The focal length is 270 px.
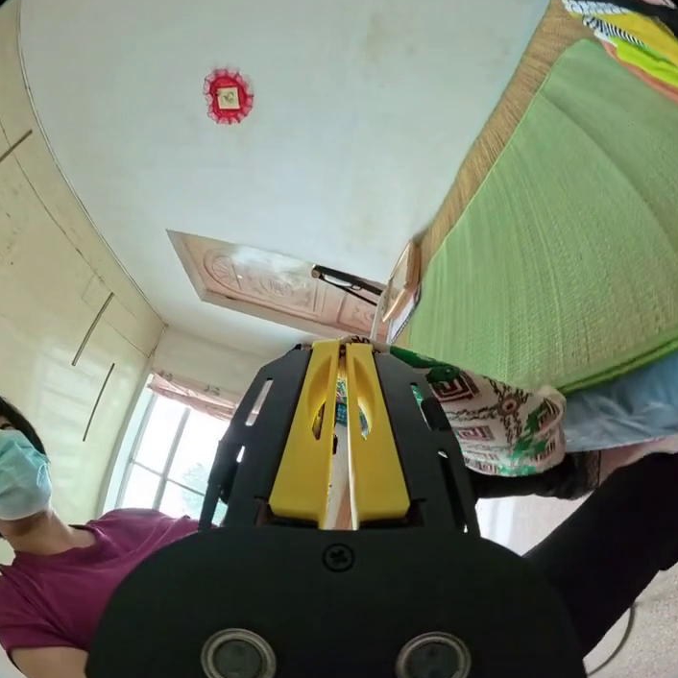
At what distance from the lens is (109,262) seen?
2.19 m

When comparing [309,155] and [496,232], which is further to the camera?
[309,155]

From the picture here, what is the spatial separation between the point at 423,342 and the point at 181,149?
1.60 meters

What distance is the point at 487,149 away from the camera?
29.22 inches

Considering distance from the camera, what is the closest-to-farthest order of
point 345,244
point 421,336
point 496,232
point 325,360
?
point 325,360
point 496,232
point 421,336
point 345,244

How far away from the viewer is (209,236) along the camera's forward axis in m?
1.77

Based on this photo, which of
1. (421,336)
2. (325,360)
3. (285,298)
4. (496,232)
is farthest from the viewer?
(285,298)

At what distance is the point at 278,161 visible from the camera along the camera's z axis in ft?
3.82

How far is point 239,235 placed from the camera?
5.633ft

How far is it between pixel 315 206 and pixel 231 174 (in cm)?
50.9

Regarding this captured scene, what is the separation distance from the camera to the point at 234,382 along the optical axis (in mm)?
3539

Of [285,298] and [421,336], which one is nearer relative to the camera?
[421,336]

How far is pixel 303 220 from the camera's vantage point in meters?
1.49

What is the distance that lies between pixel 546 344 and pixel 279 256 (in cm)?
189.0

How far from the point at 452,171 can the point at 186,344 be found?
385.4 centimetres

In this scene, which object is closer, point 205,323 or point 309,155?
point 309,155

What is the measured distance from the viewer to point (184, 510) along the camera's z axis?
302.1 centimetres

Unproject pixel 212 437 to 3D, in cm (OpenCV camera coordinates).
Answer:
(-180.9, 138.4, 343.4)

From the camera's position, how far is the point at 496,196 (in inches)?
25.98

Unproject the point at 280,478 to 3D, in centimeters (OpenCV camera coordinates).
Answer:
(-1.5, 3.6, 6.4)

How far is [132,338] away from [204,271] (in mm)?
1652

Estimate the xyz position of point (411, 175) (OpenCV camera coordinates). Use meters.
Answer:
(0.329, -0.754, 1.084)

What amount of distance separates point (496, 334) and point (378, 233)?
3.597 feet
